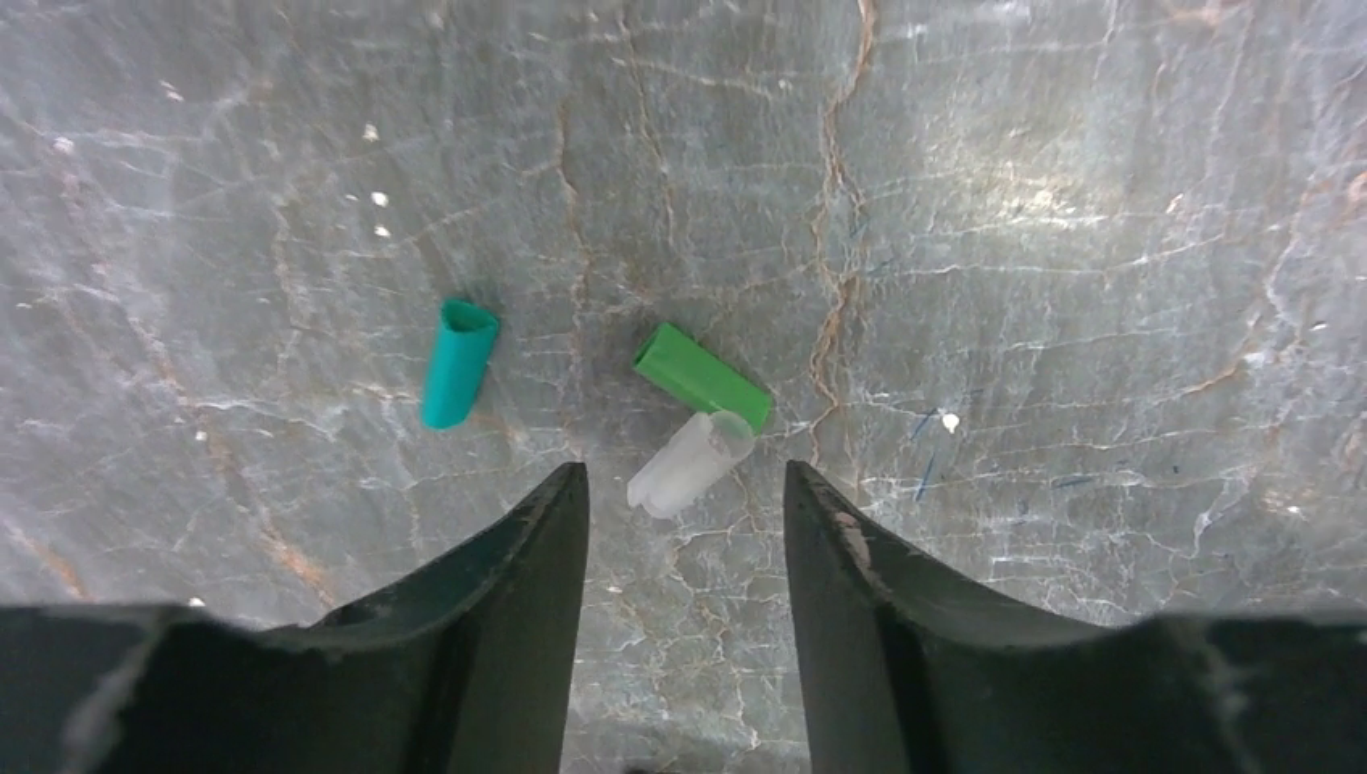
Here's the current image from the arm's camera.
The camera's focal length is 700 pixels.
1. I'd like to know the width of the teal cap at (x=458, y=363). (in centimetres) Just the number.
1.2
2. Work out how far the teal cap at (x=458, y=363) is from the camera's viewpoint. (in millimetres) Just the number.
156
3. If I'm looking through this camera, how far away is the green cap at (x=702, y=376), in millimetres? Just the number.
149
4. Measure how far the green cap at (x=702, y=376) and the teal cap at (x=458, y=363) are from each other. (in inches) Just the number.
2.2
